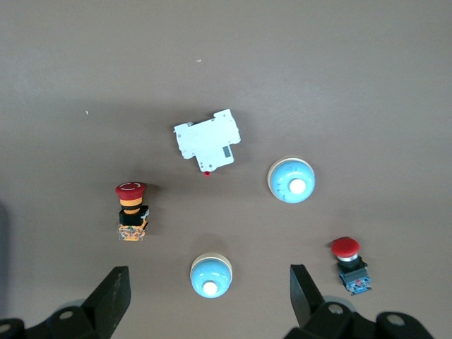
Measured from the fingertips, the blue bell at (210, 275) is 23.6 centimeters away.
